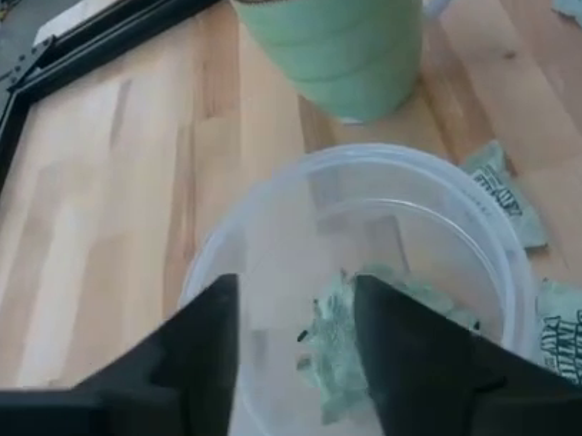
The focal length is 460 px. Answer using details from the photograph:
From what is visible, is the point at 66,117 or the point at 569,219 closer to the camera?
the point at 569,219

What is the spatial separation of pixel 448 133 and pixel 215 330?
0.681ft

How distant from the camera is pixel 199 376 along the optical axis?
0.064 m

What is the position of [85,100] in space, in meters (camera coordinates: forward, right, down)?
(0.449, -0.207, -0.118)

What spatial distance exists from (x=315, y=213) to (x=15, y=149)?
0.422 meters

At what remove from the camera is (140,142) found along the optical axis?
0.370m

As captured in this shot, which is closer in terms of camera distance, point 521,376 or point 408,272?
point 521,376

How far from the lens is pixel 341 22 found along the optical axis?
205mm

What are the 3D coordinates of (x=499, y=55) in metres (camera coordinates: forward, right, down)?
(0.261, 0.113, -0.089)

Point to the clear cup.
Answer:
(288, 260)

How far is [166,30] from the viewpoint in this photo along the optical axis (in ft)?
1.461

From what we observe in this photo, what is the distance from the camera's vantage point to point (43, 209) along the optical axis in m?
0.383

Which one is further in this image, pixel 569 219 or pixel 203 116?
pixel 203 116

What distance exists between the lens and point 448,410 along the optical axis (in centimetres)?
6.7

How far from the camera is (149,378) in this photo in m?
0.060

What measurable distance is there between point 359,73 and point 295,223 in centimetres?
9.9

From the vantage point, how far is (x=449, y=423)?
0.066 m

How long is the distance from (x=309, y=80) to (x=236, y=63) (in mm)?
147
